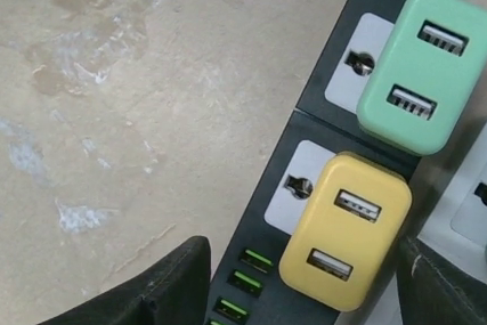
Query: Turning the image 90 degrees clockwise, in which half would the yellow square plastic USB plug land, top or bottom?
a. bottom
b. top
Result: a
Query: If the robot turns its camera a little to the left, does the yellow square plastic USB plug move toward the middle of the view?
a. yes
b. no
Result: b
